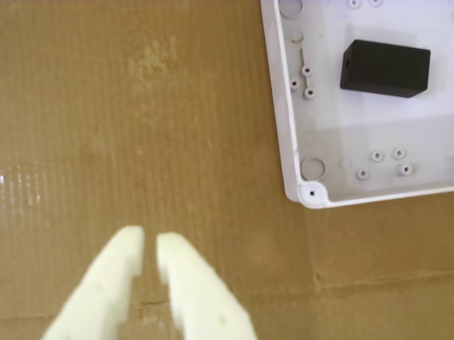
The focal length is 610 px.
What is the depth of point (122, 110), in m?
0.30
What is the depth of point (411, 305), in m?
0.29
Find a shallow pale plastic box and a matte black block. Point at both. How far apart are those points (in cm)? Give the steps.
Shallow pale plastic box: at (355, 148), depth: about 29.9 cm
Matte black block: at (376, 67), depth: about 28.9 cm
Gap in the image plane: about 3.9 cm
Depth gap = 29.9 - 28.9 = 1.0 cm
Distance = sqrt(gap in the image plane^2 + depth gap^2) = sqrt(3.9^2 + 1.0^2) = 4.0 cm
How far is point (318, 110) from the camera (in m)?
0.30
